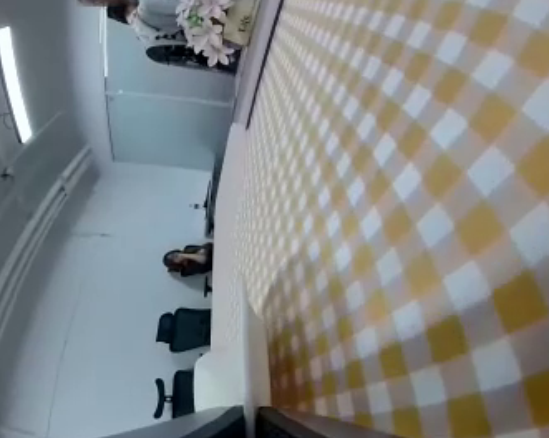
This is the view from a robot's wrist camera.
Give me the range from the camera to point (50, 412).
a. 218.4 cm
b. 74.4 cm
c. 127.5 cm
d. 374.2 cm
c
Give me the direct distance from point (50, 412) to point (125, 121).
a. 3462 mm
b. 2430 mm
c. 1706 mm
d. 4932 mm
a
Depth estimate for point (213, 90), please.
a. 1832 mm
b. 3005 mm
b
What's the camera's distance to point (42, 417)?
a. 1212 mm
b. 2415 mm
a
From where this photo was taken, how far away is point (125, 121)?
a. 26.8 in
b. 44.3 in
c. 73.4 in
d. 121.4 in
d
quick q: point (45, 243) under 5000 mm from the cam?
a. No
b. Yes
b
